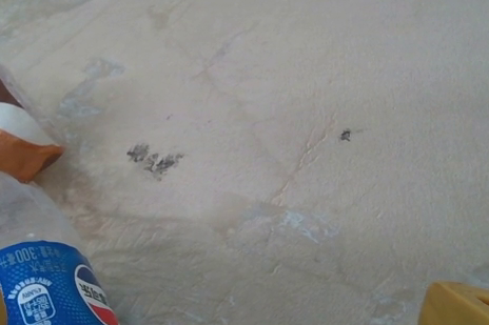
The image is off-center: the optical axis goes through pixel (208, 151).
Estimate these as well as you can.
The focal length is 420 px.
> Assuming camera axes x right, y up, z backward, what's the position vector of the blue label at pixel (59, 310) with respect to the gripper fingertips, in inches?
(-1.8, -0.6, -1.2)
